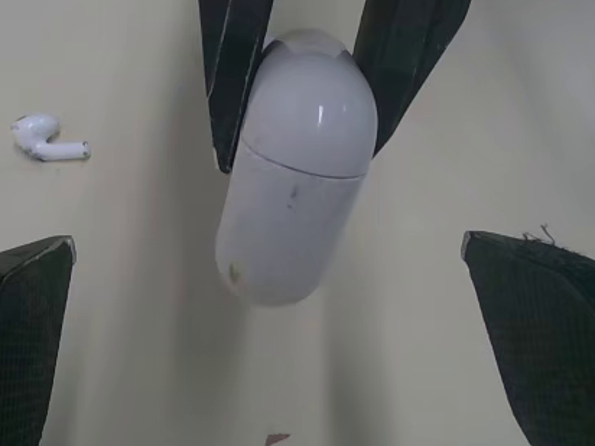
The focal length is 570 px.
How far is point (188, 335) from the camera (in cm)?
17.8
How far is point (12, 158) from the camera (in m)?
0.23
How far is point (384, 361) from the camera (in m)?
0.17
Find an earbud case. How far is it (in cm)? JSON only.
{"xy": [291, 188], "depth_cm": 8.3}
